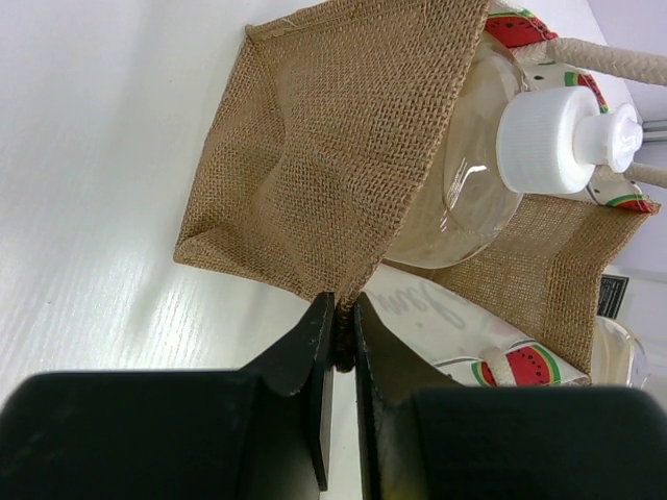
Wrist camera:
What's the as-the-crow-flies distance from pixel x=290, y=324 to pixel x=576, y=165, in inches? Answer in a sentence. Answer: A straight line from pixel x=290, y=324 to pixel x=576, y=165 would be 8.1 in long.
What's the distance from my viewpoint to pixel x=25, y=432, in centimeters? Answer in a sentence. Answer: The distance from the camera to pixel x=25, y=432 is 3.1 cm.
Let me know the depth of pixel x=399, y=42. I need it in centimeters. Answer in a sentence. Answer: Seen from the camera, pixel x=399, y=42 lies at a depth of 13.6 cm.
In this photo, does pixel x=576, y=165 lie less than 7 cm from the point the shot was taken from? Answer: No.
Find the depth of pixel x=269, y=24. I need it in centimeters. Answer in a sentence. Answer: The range from the camera to pixel x=269, y=24 is 20.9 cm.
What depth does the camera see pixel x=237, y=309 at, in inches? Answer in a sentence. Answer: Pixel x=237, y=309 has a depth from the camera of 9.9 in.
